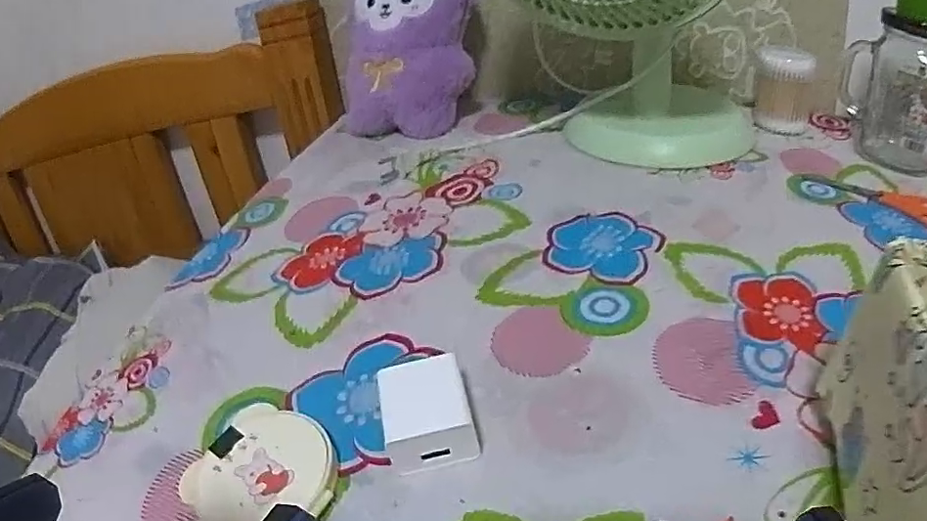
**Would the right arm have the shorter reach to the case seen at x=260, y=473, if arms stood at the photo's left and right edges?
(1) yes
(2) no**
(2)

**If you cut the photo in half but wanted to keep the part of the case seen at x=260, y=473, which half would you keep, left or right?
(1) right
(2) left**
(2)

